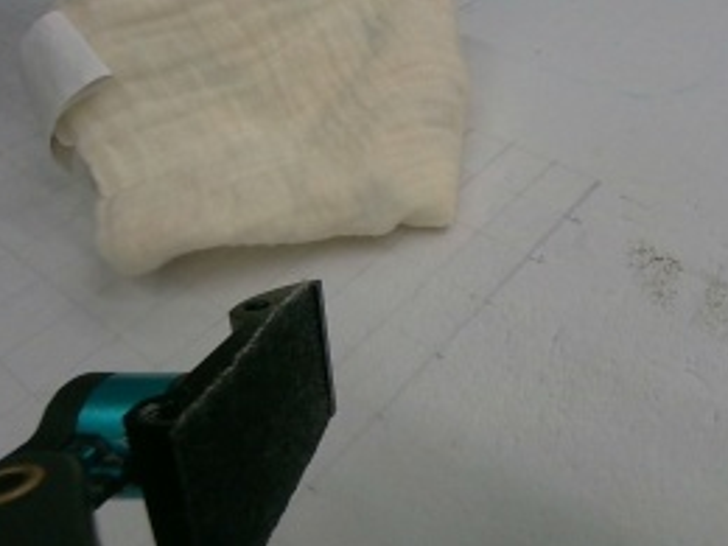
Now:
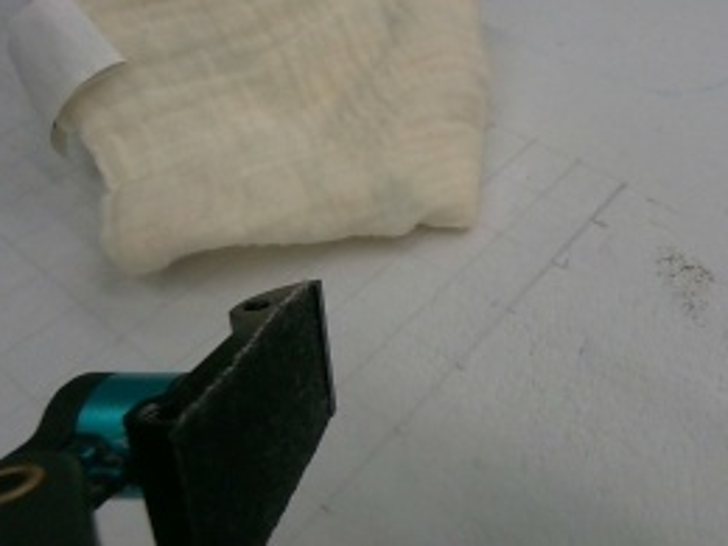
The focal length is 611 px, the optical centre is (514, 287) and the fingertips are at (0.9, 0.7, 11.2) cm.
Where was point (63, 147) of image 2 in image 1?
[65, 160]
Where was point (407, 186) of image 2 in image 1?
[388, 187]
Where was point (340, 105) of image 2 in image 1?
[323, 113]
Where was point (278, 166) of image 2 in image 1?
[265, 171]
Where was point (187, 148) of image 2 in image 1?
[178, 156]
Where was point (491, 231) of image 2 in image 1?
[469, 228]
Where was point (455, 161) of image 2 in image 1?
[433, 163]
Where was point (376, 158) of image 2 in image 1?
[358, 162]
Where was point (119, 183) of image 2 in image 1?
[113, 190]
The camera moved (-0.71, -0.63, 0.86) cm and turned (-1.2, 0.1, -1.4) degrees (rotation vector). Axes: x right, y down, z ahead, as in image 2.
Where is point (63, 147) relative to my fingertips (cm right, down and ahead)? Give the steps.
In image 1: (65, 160)
Lens distortion: small
Without the rotation = (65, 160) rotated by (1.2, -0.1, 1.4) degrees = (65, 135)
Disparity in y = 135 - 147 = -12 px
Pixels from centre = 135 - 287 = -152 px
Depth = (focal length * move down - pixels from centre * move ahead) / disparity = (611 * (-0.63) - (-152) * 0.86) / (-12) = (-384.93 - (-130.72)) / (-12) = -254.21 / (-12) = 21.2 cm
Right of the camera ~ -15.9 cm
Down from the camera ~ -4.9 cm
From the fingertips = (right, down, depth) - fingertips = (-15.9, -4.9, 21.2) - (0.9, 0.7, 11.2) = (-16.8, -5.6, 10.0) cm
Between the fingers? no
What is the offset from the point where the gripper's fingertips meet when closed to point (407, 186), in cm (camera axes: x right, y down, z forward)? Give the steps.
In image 1: (388, 187)
Lens distortion: small
Without the rotation = (388, 187) rotated by (1.2, -0.1, 1.4) degrees = (389, 171)
Disparity in x = 389 - 407 = -18 px
Pixels from centre = 389 - 514 = -125 px
Depth = (focal length * move right - pixels from centre * move ahead) / disparity = (611 * (-0.71) - (-125) * 0.86) / (-18) = (-433.81 - (-107.5)) / (-18) = -326.31 / (-18) = 18.1 cm
Right of the camera = (x - centre x) * depth / focal length = (407 - 514) * 18.1 / 611 = -3.2 cm
Down from the camera = (y - centre y) * depth / focal length = (186 - 287) * 18.1 / 611 = -3.0 cm
From the fingertips = (right, down, depth) - fingertips = (-3.2, -3.0, 18.1) - (0.9, 0.7, 11.2) = (-4.1, -3.7, 6.9) cm
Between the fingers? no
